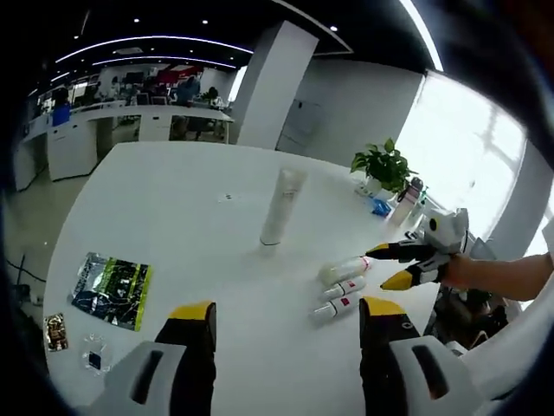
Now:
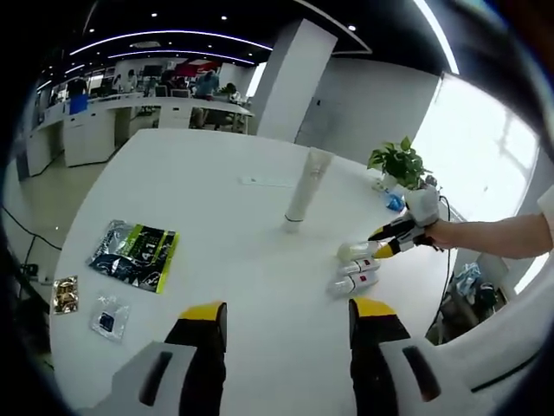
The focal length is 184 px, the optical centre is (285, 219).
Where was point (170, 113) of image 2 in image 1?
[151, 123]
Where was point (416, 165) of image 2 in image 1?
[401, 167]
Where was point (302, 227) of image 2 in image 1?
[280, 248]
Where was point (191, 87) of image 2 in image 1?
[173, 93]
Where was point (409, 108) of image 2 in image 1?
[391, 108]
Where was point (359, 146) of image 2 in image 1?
[342, 147]
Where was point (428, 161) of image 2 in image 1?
[413, 160]
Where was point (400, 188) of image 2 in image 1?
[385, 192]
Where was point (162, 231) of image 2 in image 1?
[135, 265]
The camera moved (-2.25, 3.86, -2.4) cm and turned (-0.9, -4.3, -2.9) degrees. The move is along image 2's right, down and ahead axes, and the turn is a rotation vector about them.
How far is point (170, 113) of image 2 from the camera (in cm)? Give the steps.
In image 1: (151, 123)
Lens distortion: too large to triangulate
Depth by eye ≈ 156.9 cm
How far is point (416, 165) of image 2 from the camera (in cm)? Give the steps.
In image 1: (401, 167)
Lens distortion: too large to triangulate
Depth by eye ≈ 79.8 cm
